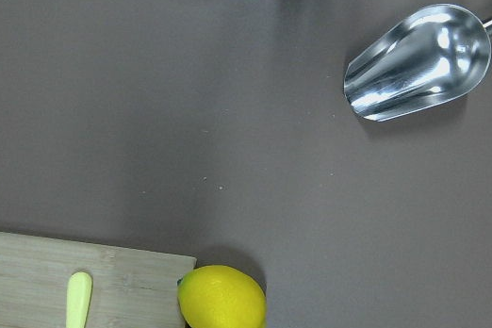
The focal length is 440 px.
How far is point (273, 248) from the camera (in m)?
0.45
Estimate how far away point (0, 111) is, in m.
0.45
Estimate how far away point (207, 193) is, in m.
0.46
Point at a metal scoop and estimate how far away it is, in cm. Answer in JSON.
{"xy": [420, 61], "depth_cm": 45.1}
